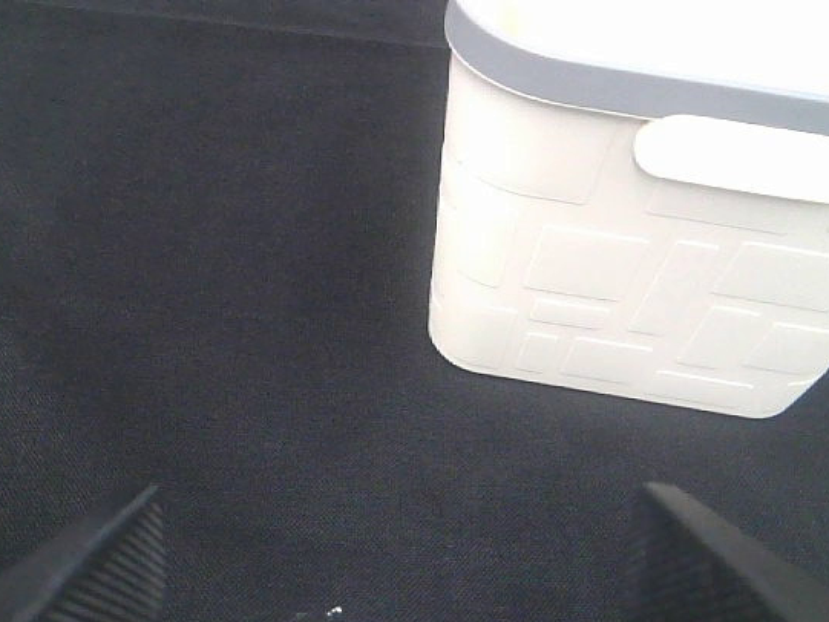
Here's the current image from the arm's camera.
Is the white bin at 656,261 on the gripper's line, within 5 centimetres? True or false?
false
